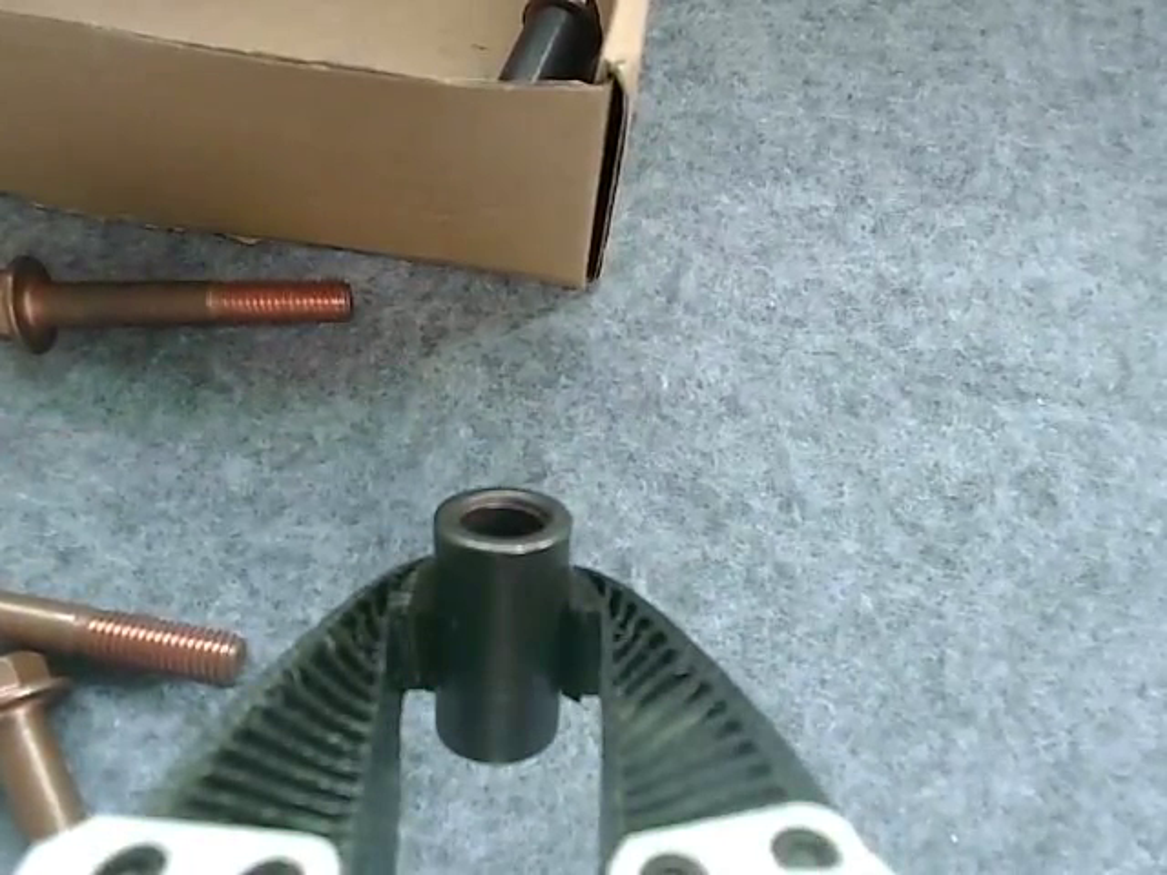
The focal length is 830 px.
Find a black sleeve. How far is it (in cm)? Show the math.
Location: (496, 629)
Edges: (413, 621), (568, 628)
Apparent size = √((568 − 413)² + (628 − 621)²) = 155 px
Actual size ≈ 2.1 cm
Depth = focal length × actual size / apparent size = 830 × 2.1 / 155 = 11.2 cm
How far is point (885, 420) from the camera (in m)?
0.182
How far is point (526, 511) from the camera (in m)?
0.118
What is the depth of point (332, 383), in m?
0.180
